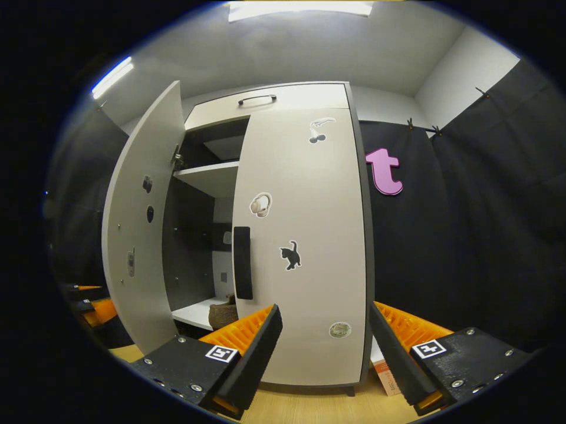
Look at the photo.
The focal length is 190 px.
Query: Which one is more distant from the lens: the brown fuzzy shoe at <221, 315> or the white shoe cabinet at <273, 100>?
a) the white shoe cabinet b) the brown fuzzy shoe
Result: a
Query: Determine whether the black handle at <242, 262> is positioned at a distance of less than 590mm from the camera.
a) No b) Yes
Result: b
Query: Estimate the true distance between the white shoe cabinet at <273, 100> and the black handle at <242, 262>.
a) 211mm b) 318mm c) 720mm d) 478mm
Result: d
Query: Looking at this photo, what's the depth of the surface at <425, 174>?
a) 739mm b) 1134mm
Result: a
